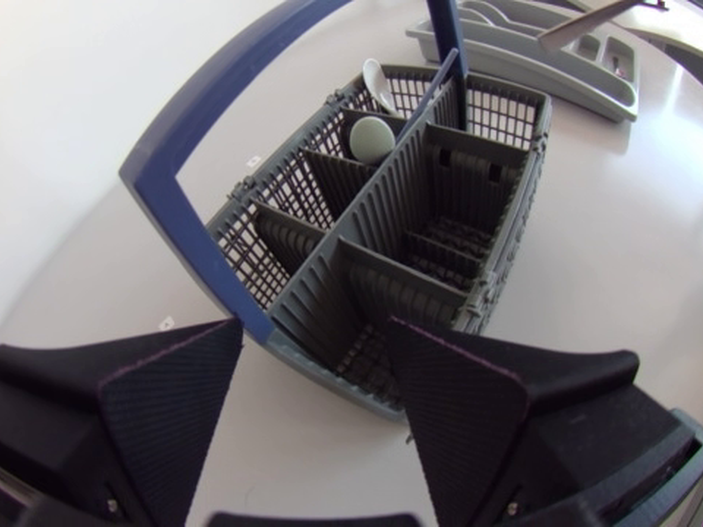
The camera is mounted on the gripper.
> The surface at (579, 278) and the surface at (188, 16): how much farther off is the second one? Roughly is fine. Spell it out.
Two hundred six millimetres.
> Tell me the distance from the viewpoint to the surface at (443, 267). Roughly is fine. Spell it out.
Two hundred twenty millimetres.
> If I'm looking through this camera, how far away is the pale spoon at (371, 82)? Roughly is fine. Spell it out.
Two hundred thirty-two millimetres.
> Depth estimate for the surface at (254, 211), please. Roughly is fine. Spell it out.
Two hundred two millimetres.
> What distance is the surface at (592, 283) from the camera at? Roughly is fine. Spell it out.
Two hundred twenty-one millimetres.
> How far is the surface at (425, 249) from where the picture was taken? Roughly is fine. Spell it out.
Two hundred nineteen millimetres.
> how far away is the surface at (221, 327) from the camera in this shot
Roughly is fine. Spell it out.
Eighty-eight millimetres.
